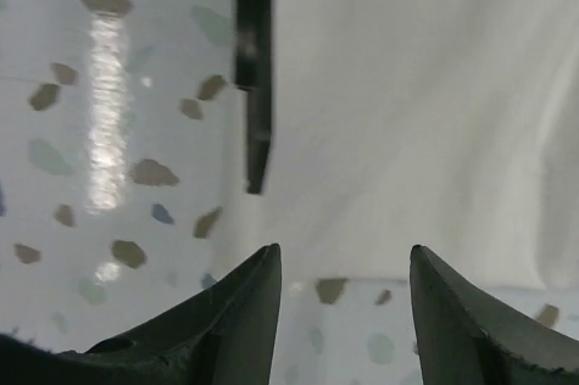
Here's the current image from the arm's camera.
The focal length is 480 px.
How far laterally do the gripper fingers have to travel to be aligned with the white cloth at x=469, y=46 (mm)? Right 58 mm
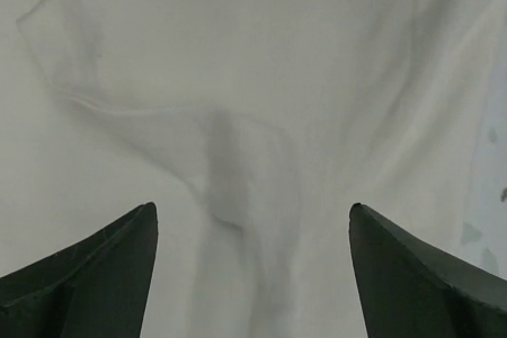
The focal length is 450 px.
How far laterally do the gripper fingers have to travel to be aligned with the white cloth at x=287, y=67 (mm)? Right 18 mm
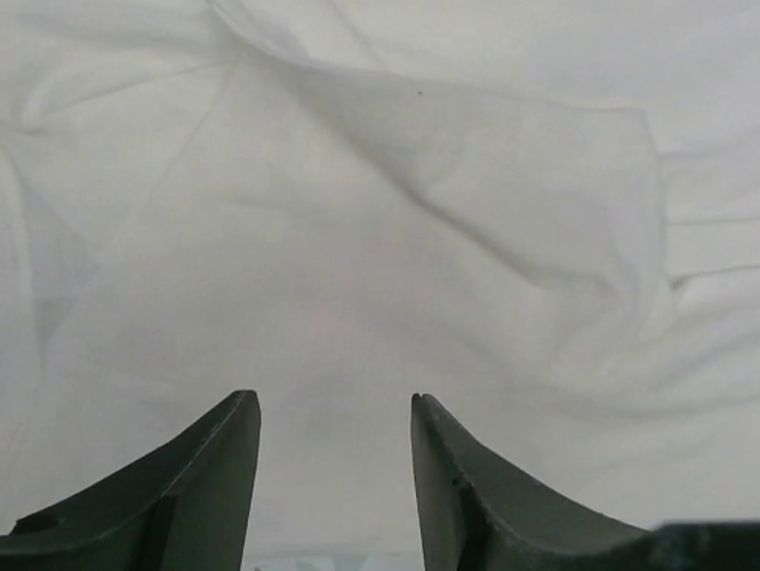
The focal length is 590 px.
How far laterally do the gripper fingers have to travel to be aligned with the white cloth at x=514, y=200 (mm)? Right 67 mm
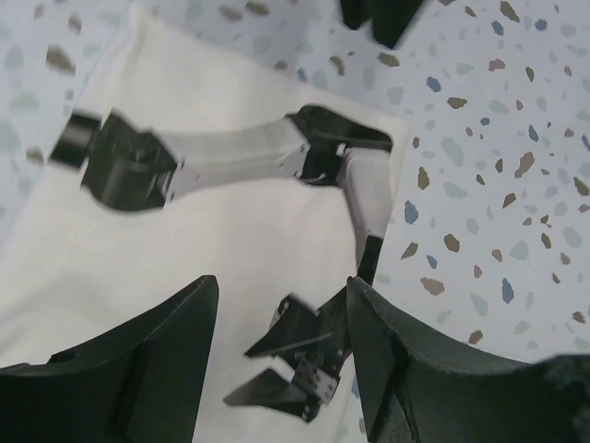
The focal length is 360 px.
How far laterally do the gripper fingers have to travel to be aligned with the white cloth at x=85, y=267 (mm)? Left 134 mm
